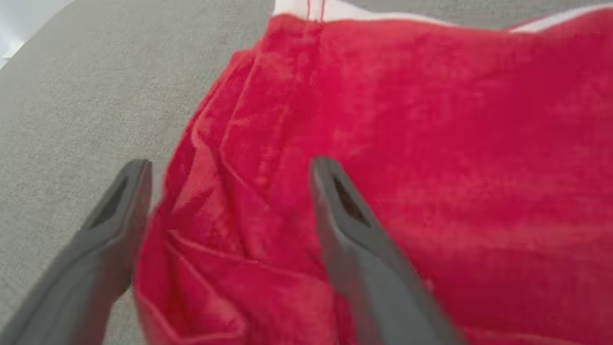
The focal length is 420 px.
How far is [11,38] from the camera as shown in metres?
0.92

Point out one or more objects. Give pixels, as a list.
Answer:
- red garment [510, 144]

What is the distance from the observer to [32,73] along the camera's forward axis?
1.440 feet

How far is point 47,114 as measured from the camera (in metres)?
0.33

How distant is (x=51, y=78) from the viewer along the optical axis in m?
0.39

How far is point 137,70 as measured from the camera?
1.013 feet

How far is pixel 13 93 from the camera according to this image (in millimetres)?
426

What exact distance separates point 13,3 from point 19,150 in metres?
0.73

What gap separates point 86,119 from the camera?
293 millimetres

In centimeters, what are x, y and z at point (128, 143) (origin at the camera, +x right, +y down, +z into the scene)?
(-11.1, -1.8, 25.0)

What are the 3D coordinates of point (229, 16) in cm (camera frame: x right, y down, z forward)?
(-5.7, -11.5, 30.2)

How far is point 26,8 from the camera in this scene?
81.0cm

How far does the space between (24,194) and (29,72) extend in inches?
10.03

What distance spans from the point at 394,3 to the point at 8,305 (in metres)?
0.27
